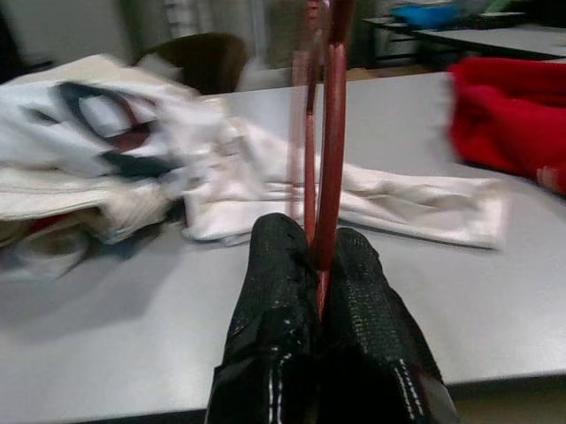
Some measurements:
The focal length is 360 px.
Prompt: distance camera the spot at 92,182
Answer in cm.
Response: 26.8 cm

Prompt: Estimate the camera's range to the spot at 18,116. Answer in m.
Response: 0.269 m

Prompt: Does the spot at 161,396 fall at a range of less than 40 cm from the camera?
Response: Yes

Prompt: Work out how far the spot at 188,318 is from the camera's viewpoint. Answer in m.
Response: 0.210 m

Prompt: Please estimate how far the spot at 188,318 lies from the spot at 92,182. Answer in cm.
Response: 13.4 cm

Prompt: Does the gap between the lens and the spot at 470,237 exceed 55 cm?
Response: No

